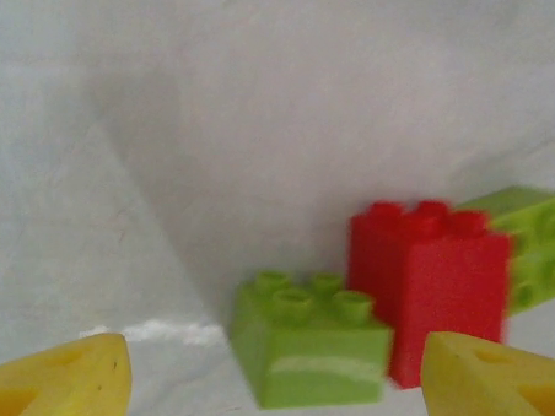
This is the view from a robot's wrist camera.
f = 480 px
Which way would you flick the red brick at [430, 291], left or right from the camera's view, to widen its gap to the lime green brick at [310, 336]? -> right
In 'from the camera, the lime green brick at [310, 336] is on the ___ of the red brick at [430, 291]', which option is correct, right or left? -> left
